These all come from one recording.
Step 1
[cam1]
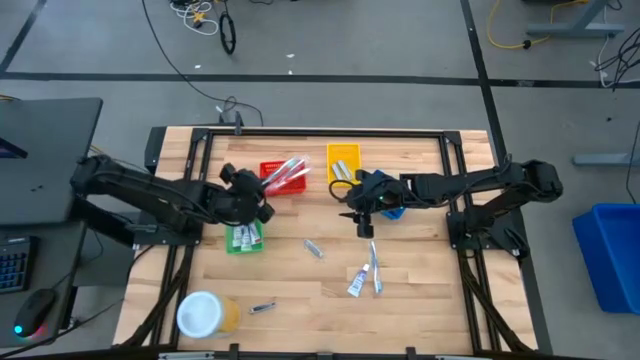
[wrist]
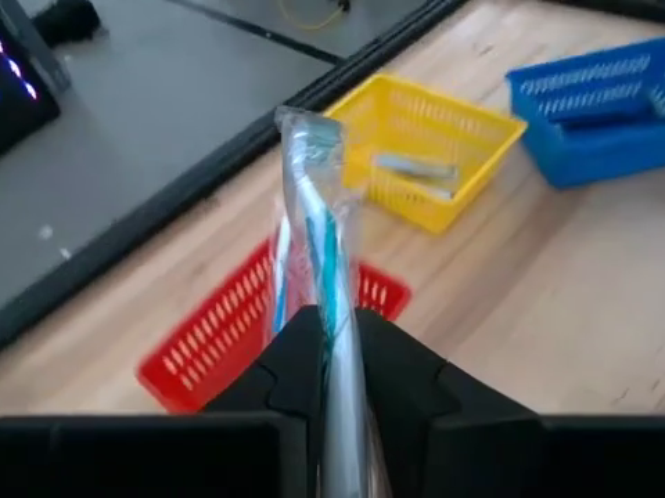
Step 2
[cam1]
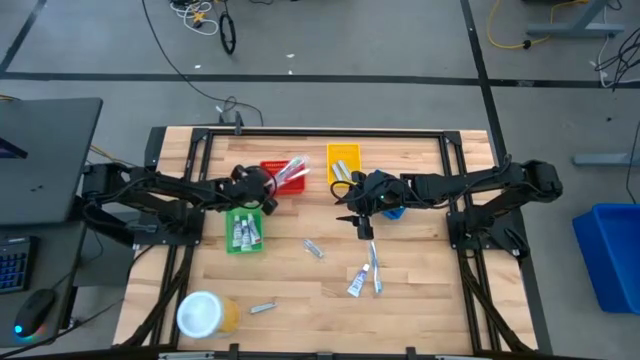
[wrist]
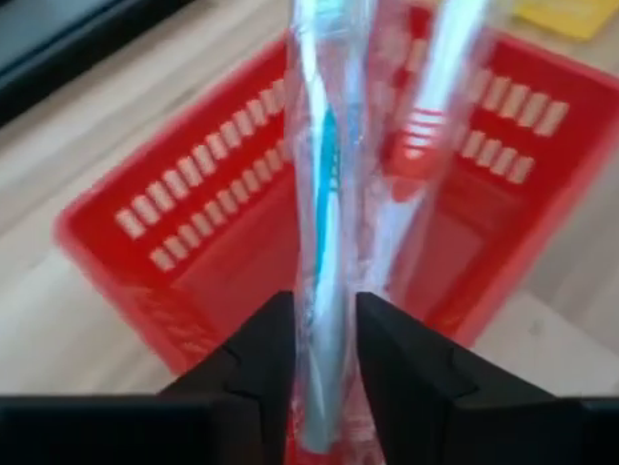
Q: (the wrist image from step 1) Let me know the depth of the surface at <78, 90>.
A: Around 2.230 metres.
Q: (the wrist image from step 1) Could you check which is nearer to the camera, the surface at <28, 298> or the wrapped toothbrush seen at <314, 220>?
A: I'd say the wrapped toothbrush seen at <314, 220>.
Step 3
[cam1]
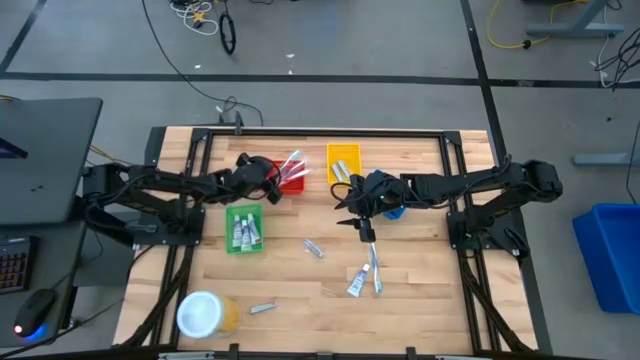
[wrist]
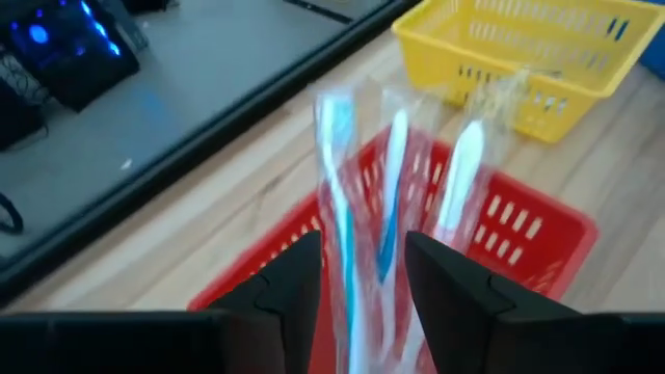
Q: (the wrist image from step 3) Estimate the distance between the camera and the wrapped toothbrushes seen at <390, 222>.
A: Depth: 0.167 metres.
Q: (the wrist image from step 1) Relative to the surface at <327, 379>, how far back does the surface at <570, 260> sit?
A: It's 0.277 metres deeper.
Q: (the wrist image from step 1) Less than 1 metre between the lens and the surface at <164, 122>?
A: No
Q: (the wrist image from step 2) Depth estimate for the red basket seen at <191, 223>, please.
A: About 0.165 metres.
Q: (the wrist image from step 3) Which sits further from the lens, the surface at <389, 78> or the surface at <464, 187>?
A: I think the surface at <389, 78>.
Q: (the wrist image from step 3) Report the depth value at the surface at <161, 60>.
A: 2.056 metres or so.
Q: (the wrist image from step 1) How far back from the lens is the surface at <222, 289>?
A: Estimated at 0.309 metres.
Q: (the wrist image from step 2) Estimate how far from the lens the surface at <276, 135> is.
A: Looks like 0.179 metres.
